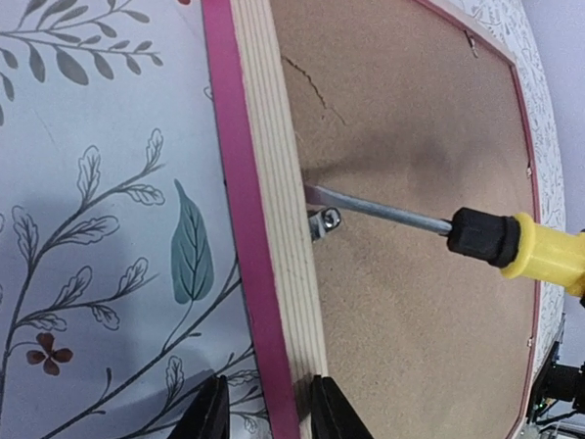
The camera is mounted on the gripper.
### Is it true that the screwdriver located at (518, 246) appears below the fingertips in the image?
No.

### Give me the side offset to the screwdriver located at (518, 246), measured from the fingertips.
Right 66 mm.

